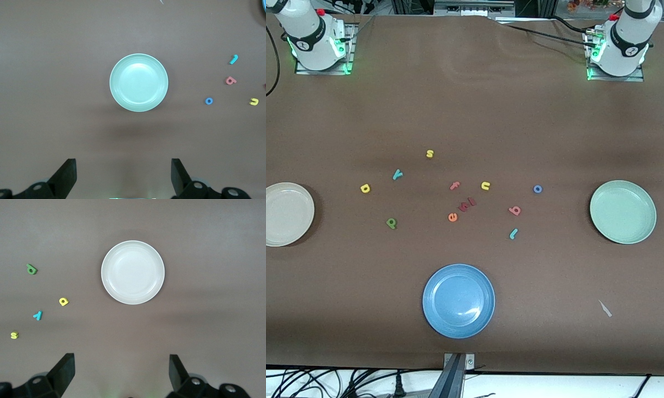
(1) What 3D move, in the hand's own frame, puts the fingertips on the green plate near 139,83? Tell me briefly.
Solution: Looks like 26 millimeters right, 90 millimeters up and 407 millimeters forward.
